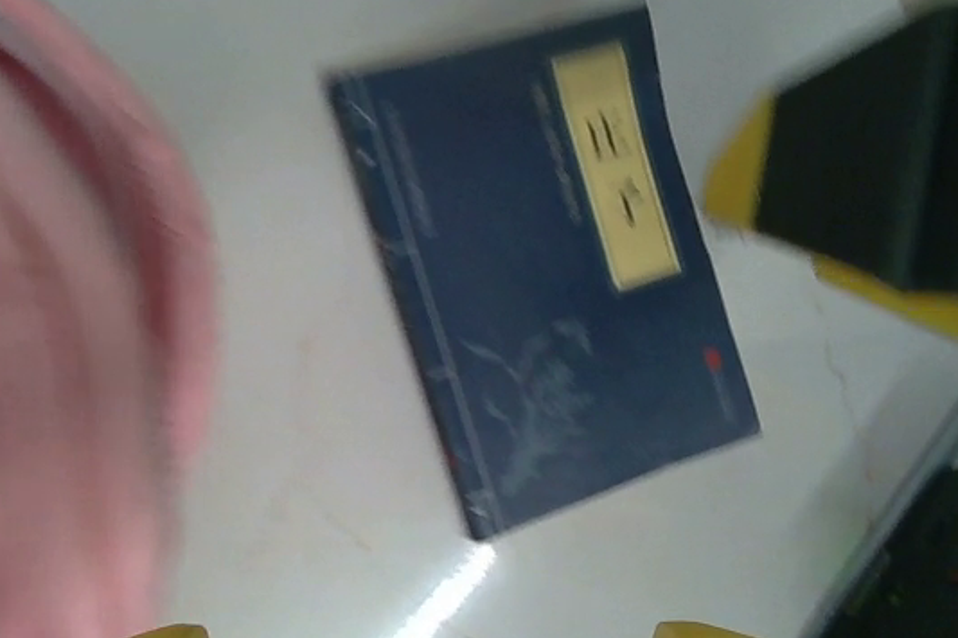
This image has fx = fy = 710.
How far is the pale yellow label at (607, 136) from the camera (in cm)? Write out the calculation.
Physical size: about 9.5 cm
Opposite edges: (586, 52), (646, 283)
Size in pixels = sqrt((646 - 586)^2 + (283 - 52)^2) = 239 px
Depth = focal length * physical size / size in pixels = 710 * 9.5 / 239 = 28.2 cm
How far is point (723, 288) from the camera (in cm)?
34.1
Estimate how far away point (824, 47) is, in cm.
38.0
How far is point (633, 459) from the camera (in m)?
0.287
